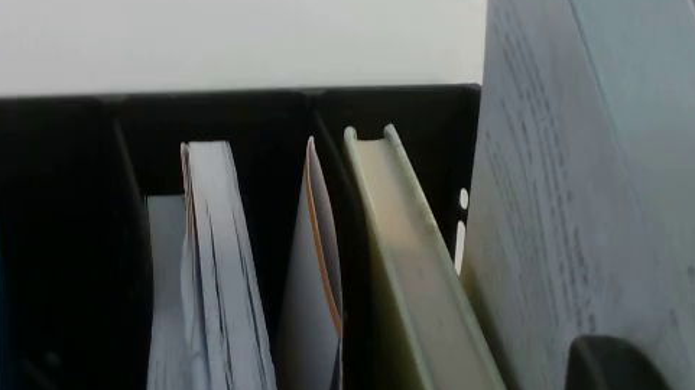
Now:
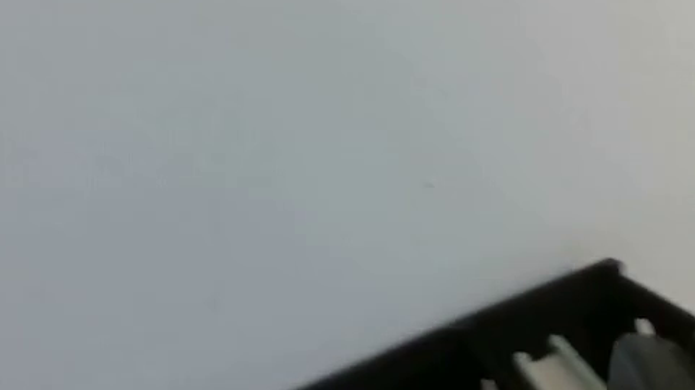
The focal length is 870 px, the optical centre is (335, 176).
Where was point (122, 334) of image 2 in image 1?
out of view
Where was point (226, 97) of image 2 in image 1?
out of view
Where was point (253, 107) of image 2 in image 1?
out of view
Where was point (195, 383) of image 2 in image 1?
[42, 65]
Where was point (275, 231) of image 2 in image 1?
out of view
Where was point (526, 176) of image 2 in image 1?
out of view
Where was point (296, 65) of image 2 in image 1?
out of view
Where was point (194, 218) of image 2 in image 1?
out of view
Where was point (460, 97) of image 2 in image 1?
out of view
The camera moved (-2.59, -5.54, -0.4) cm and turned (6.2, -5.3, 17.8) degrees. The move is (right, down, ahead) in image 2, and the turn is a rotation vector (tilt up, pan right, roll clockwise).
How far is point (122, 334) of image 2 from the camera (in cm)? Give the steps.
Match in image 1: out of view, so can't triangulate
Estimated depth ≈ 31.7 cm
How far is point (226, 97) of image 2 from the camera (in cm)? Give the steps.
Match in image 1: out of view, so can't triangulate
Estimated depth ≈ 31.7 cm
